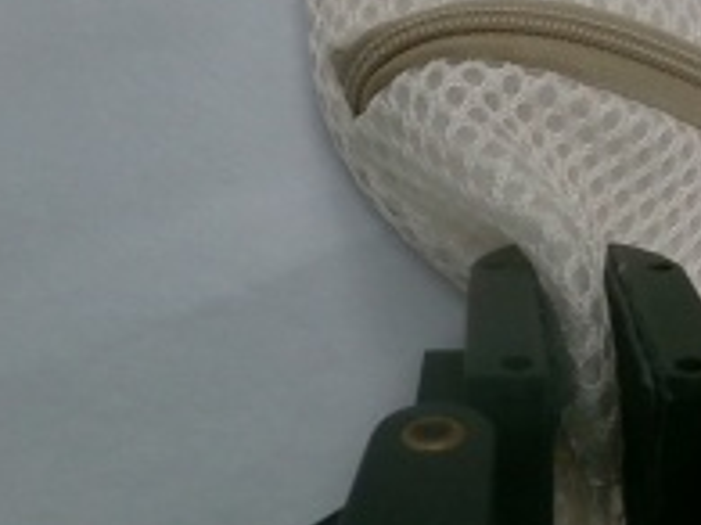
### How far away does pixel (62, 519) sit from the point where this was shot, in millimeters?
107 mm

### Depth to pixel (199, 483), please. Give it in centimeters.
10.9 cm

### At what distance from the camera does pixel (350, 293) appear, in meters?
0.101 m

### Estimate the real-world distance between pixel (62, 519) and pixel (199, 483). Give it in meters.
0.017 m

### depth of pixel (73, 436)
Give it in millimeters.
110 mm

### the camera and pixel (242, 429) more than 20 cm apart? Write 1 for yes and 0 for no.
0

